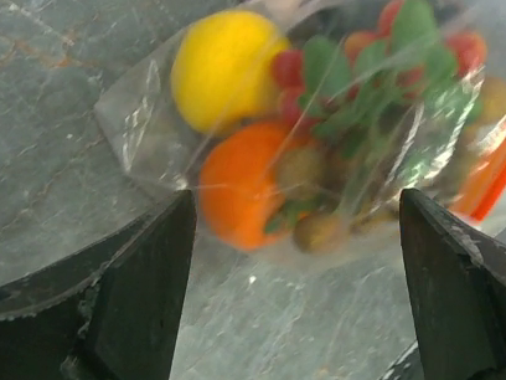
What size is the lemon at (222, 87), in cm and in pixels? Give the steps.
True span: about 7.4 cm
Opposite edges: (212, 132), (241, 12)
Span in the image = sqrt((241 - 212)^2 + (132 - 12)^2) = 123 px
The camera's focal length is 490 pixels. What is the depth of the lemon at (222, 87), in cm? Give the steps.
Depth = focal length * true span / span in the image = 490 * 7.4 / 123 = 29.5 cm
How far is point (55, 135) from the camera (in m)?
0.27
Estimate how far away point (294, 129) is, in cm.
24.5
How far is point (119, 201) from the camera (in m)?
0.28
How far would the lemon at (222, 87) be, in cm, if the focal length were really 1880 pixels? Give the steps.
Depth = focal length * true span / span in the image = 1880 * 7.4 / 123 = 113.1 cm
